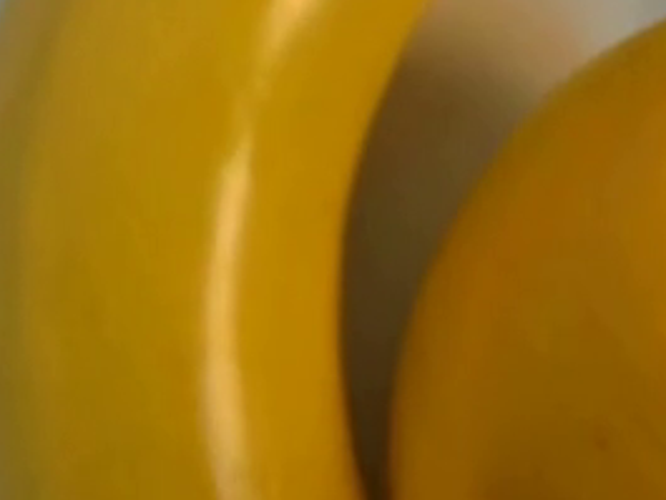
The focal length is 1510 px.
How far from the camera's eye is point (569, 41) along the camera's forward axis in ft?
0.545

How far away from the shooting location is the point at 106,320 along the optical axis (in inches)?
5.27

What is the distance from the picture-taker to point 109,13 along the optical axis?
0.449 ft

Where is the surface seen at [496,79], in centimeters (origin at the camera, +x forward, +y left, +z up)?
(16.6, -1.8, 1.8)

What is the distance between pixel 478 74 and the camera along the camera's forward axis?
166 mm

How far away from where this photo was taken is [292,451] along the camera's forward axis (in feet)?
0.451

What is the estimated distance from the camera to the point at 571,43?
0.166 m

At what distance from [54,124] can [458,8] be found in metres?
0.050

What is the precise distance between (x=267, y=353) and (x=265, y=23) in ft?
0.095

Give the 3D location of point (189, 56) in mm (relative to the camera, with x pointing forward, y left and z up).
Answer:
(135, 12, 17)

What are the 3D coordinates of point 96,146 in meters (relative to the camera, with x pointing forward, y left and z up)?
(0.135, 0.021, 0.009)

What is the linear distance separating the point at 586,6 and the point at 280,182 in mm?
47

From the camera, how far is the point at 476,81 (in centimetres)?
16.6

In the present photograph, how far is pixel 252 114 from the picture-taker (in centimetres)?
13.6

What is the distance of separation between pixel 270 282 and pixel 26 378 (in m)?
0.023

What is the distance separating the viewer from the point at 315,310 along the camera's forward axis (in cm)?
14.3
